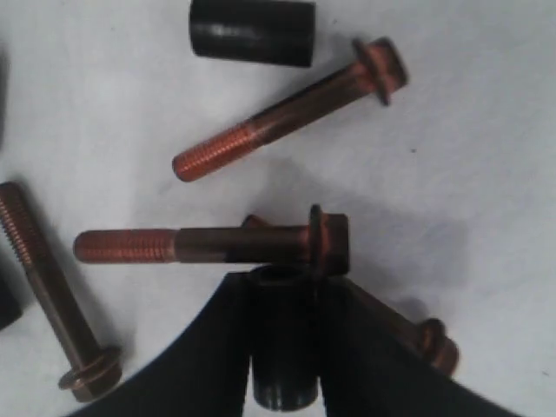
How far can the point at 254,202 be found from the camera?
0.133 m

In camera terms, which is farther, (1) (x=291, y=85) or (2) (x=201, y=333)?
(1) (x=291, y=85)

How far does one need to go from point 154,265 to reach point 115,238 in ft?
0.086

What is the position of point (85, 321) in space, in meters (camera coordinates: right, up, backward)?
(-0.060, -0.041, -0.135)

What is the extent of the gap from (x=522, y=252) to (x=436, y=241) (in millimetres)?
25

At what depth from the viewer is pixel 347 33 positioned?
0.124 metres

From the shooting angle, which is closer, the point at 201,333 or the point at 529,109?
the point at 201,333

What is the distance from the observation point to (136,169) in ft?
0.443

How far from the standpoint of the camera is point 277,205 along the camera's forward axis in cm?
13.3

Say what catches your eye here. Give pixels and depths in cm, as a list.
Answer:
- loose black sleeve (253, 32): 10.5 cm

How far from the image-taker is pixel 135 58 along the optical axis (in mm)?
130

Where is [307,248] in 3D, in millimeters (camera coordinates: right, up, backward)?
(7, -15, -107)

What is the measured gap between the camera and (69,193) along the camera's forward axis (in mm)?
138

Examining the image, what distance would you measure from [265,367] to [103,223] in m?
0.073

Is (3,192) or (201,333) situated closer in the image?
(201,333)

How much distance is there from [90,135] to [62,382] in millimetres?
75

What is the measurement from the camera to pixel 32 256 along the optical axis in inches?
5.17

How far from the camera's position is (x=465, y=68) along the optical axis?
12.4cm
